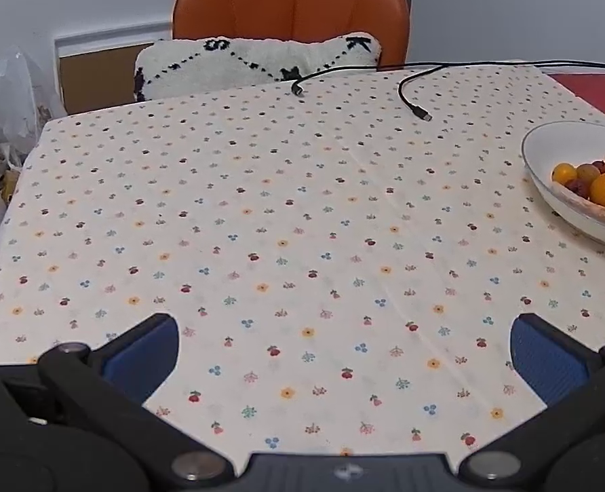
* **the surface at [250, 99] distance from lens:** 58 centimetres
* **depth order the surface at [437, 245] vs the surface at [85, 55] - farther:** the surface at [85, 55]
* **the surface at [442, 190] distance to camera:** 44 centimetres
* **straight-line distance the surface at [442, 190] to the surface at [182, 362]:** 27 centimetres
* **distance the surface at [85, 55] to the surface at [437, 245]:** 153 centimetres
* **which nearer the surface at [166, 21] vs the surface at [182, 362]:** the surface at [182, 362]
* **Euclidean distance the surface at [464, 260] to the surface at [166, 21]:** 159 centimetres
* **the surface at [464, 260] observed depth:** 37 centimetres
